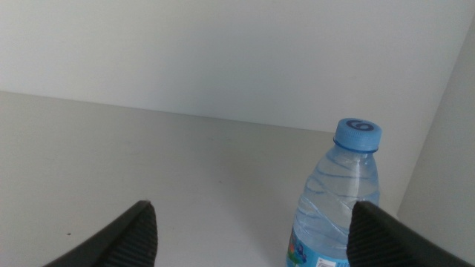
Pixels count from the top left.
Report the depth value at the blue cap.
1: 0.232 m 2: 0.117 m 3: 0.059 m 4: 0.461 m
1
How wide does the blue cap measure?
0.030 m.
